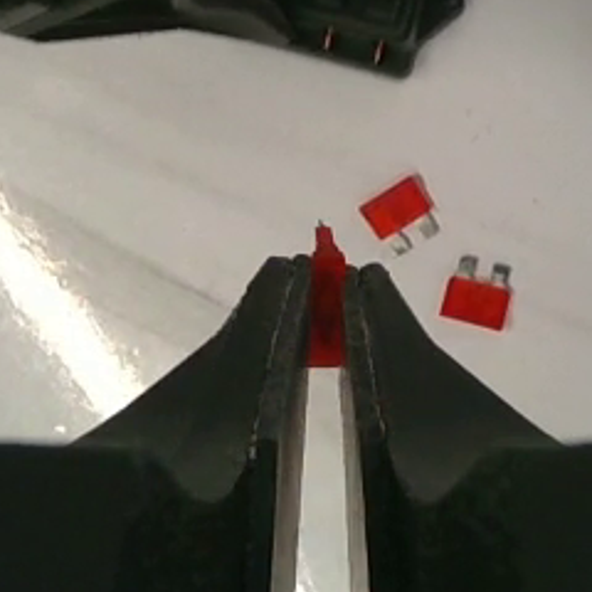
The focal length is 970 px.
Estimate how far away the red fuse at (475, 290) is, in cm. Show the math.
Physical size ~ 1.9 cm
Opposite edges: (447, 283), (509, 300)
Size in pixels = sqrt((509 - 447)**2 + (300 - 283)**2) = 64 px
Depth = focal length * physical size / size in pixels = 970 * 1.9 / 64 = 28.8 cm
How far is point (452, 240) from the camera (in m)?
0.290
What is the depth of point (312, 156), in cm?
29.9
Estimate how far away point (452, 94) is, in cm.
29.2
